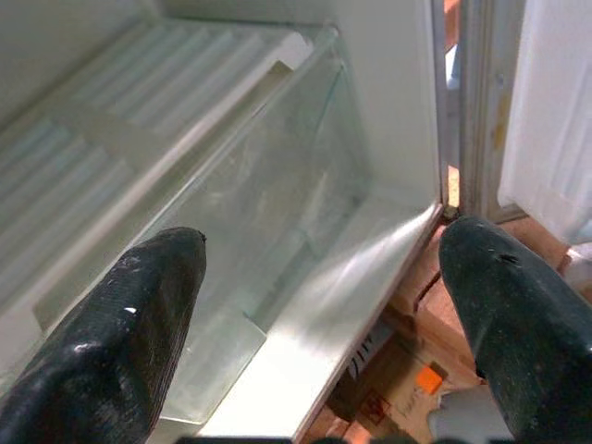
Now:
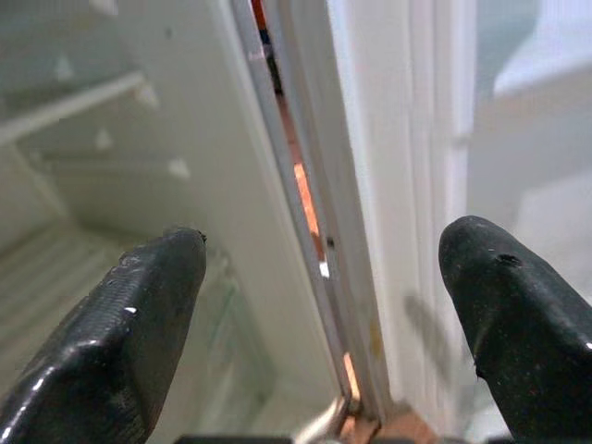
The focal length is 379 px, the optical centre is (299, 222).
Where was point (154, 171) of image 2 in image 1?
out of view
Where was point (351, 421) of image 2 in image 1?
[445, 227]
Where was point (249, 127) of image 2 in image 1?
out of view
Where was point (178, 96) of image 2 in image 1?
out of view
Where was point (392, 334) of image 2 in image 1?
[523, 118]
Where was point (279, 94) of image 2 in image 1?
out of view
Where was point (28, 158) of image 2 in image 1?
out of view
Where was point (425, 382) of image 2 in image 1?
[555, 170]
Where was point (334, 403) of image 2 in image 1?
[431, 206]
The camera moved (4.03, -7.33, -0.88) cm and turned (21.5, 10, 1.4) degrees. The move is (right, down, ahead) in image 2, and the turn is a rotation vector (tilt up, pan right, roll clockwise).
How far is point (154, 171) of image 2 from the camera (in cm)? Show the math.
Same point in image 1: out of view, so can't triangulate
Depth by eye ≈ 36.2 cm
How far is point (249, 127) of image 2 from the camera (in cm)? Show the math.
Same point in image 1: out of view, so can't triangulate
Depth by eye ≈ 28.6 cm
